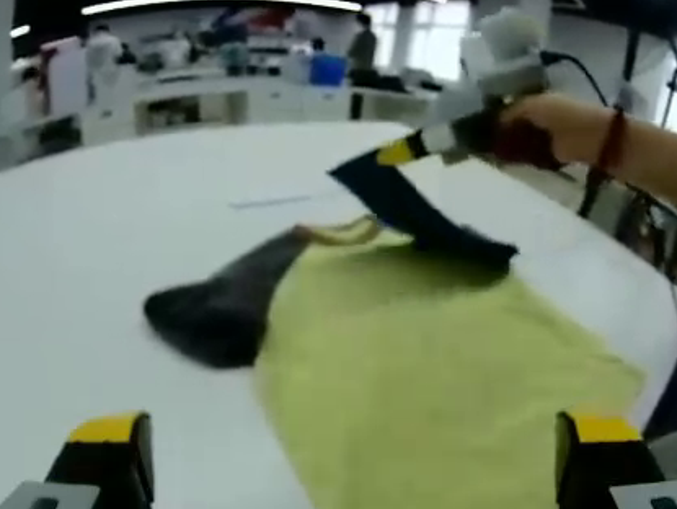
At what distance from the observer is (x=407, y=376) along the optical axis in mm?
279

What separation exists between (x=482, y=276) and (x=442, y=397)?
0.668ft

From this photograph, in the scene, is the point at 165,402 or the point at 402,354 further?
the point at 402,354

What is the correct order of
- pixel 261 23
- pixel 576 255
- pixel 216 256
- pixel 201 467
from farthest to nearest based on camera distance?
1. pixel 261 23
2. pixel 576 255
3. pixel 216 256
4. pixel 201 467

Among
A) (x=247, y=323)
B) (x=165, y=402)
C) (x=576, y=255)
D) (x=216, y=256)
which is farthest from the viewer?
(x=576, y=255)

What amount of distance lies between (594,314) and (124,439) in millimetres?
507

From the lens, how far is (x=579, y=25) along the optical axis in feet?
10.389

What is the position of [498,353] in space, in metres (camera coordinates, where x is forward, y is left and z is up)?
(0.307, -0.158, -0.097)

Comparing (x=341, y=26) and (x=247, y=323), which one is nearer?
(x=247, y=323)

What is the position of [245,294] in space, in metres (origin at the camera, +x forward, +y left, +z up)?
(0.305, 0.084, -0.036)

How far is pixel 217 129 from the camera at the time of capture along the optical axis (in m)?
0.969

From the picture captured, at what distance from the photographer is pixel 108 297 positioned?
321 millimetres

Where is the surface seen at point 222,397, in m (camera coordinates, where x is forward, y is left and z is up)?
(0.245, 0.092, -0.111)

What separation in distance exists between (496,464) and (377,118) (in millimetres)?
3635

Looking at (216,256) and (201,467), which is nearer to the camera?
(201,467)

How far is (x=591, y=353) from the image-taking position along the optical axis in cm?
30.9

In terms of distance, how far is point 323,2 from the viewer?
5183mm

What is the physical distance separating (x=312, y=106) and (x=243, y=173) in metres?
1.937

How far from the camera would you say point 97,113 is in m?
1.657

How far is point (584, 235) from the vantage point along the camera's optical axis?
1.966ft

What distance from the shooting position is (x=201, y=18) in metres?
4.745

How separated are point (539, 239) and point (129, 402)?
0.635 m

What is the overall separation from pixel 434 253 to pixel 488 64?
26.8cm
